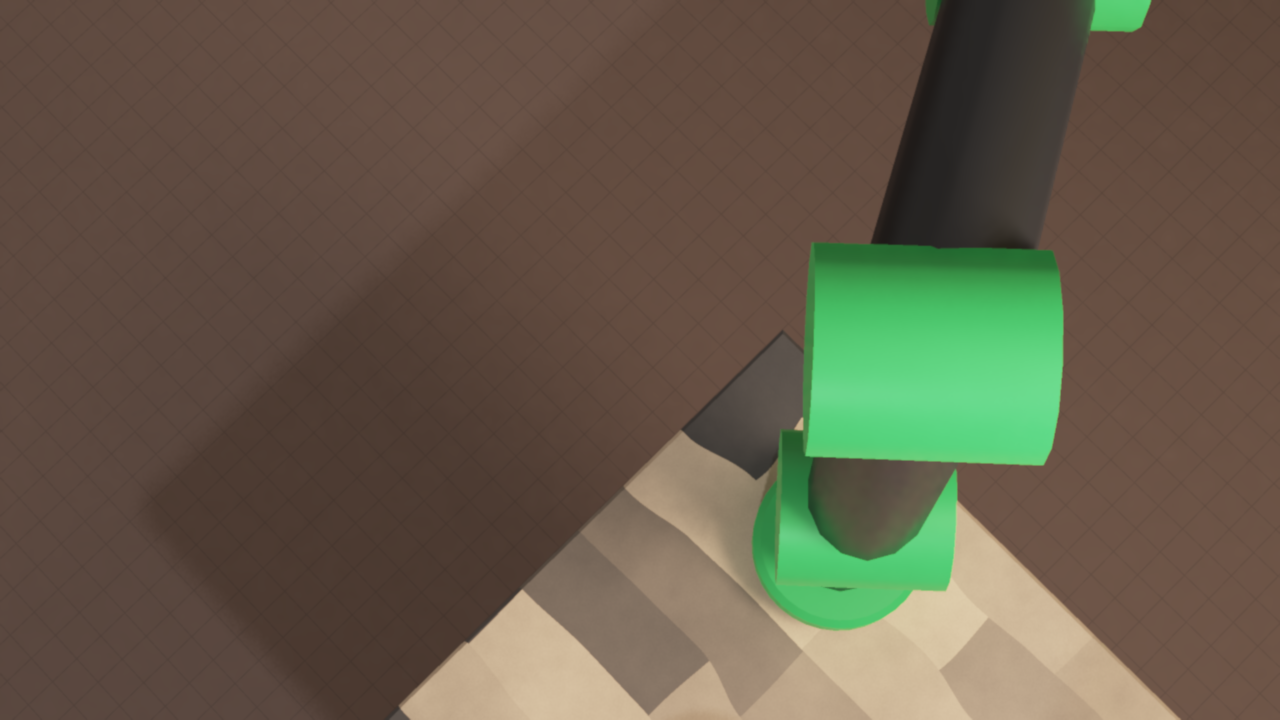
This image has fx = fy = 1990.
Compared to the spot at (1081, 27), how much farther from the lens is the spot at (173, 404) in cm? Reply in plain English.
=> The spot at (173, 404) is 110.4 centimetres farther back.
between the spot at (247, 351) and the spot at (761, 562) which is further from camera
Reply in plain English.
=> It's the spot at (247, 351).
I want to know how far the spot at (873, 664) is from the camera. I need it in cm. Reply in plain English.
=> The depth is 105.4 centimetres.
